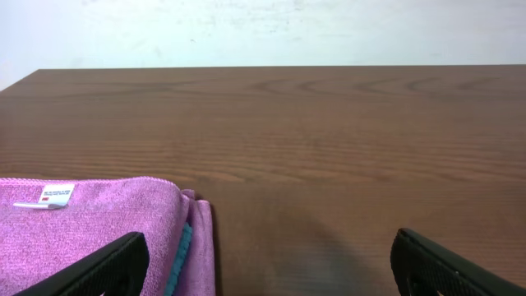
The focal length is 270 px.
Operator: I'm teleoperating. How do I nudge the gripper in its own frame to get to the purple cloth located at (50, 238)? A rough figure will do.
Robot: It's 14 cm to the left, 6 cm down and 6 cm forward in the gripper's frame.
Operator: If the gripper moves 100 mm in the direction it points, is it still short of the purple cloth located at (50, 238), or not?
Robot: nope
